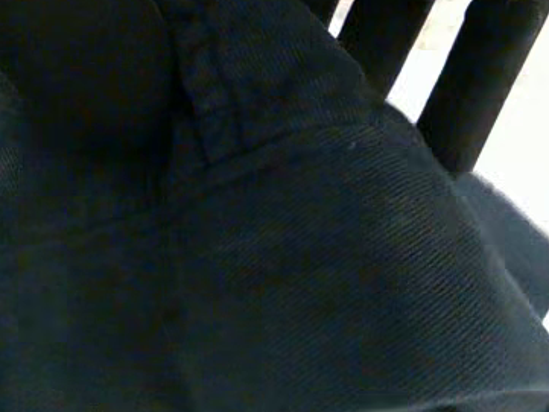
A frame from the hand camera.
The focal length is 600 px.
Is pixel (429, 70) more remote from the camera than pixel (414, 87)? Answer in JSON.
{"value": true}

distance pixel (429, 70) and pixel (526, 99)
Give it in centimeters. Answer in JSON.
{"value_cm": 10.9}

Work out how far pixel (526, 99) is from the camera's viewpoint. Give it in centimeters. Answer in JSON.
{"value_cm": 58.1}

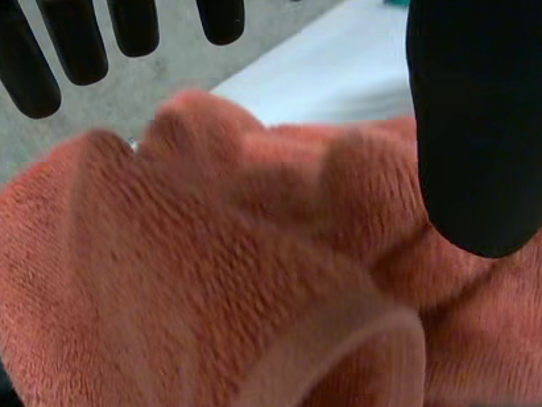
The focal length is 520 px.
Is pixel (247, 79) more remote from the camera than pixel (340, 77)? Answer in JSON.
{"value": true}

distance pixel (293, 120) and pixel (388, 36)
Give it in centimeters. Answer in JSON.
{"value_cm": 18.7}

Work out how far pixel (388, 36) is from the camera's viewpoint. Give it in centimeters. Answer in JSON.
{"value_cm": 59.4}

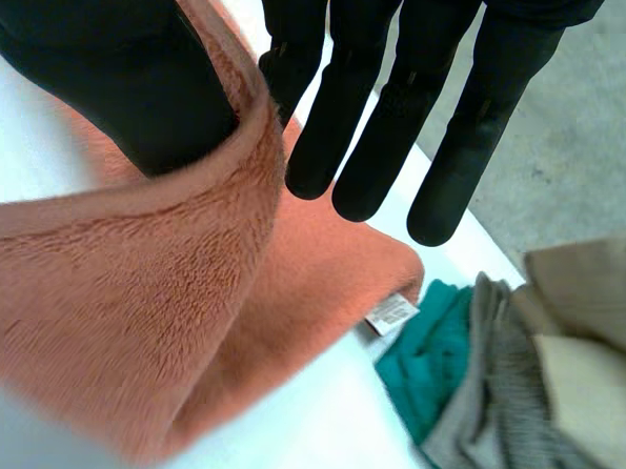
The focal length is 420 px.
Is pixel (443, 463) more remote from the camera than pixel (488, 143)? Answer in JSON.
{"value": true}

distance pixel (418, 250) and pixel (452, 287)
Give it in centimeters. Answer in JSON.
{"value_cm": 5.3}

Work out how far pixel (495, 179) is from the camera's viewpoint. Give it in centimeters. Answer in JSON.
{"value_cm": 61.6}

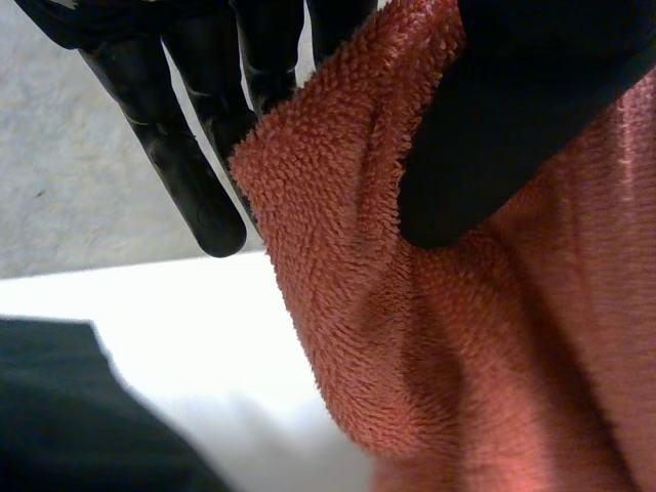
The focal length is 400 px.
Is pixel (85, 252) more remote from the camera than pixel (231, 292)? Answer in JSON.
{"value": true}

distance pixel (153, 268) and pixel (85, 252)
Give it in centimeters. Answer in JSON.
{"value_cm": 8.5}

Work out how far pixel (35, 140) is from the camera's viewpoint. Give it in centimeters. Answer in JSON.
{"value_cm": 46.9}

